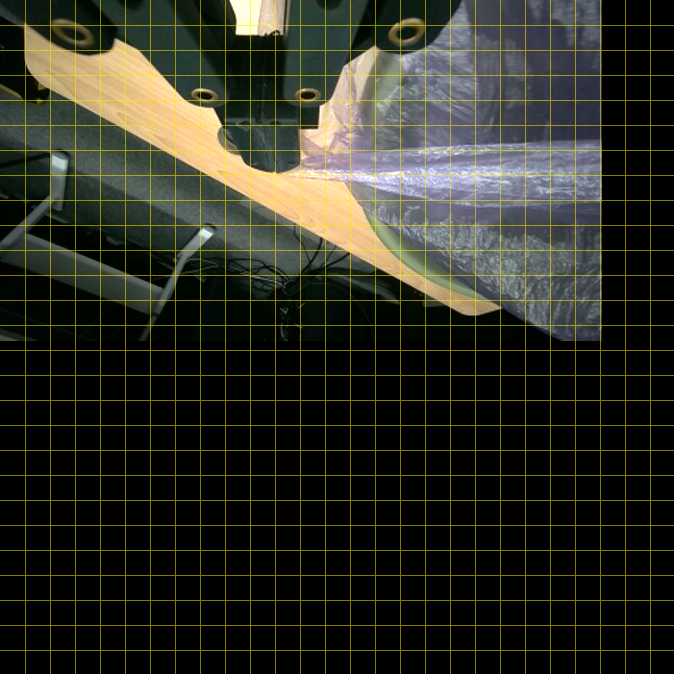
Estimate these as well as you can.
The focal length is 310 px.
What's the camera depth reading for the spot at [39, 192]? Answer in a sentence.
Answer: It's 5.4 feet away.
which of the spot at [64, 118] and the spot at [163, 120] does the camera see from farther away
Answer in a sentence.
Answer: The spot at [64, 118] lies farther out.
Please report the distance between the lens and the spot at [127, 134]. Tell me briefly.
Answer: Depth: 4.3 feet.
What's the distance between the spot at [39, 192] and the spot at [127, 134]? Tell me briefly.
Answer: 2.7 feet
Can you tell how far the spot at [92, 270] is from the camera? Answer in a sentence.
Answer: That's 5.2 feet.
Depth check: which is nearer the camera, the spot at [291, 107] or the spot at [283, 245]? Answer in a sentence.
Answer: Pretty sure it's the spot at [291, 107].
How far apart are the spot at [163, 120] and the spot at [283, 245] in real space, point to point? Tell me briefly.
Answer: Approximately 4.5 feet.
